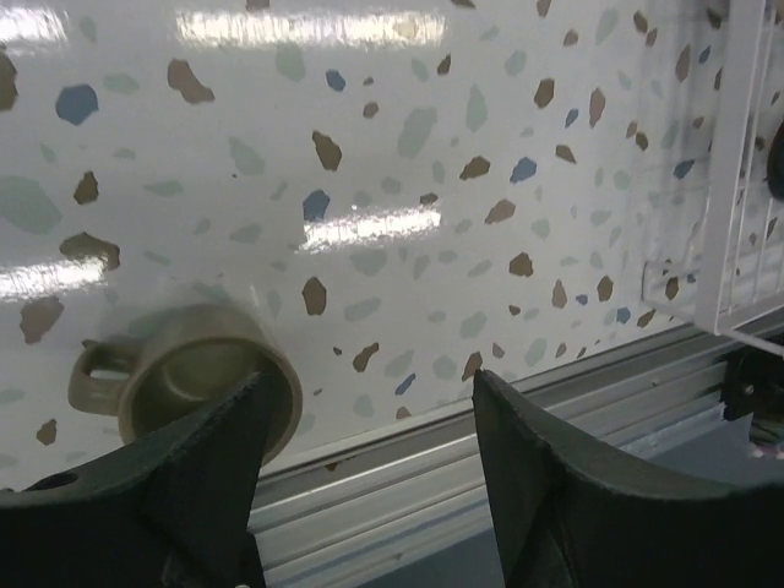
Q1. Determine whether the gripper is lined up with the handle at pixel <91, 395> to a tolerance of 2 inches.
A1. nope

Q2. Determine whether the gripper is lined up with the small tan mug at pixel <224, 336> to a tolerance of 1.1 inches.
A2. nope

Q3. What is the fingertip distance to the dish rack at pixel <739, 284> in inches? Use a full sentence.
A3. From the end effector fingertips to the dish rack at pixel <739, 284> it is 15.0 inches.

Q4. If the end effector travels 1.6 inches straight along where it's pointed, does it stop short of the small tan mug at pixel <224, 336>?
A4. nope

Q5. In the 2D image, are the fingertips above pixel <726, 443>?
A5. Yep.

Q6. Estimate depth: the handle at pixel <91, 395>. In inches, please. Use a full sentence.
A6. The picture puts the handle at pixel <91, 395> at a depth of 6.7 inches.

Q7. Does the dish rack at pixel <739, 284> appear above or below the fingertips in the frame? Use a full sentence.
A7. In the frame, the dish rack at pixel <739, 284> is above the fingertips.

